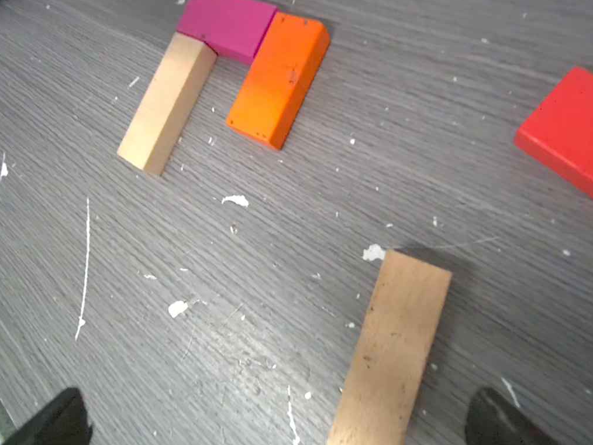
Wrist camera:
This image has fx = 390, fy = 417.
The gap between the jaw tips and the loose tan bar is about 6.1 cm.
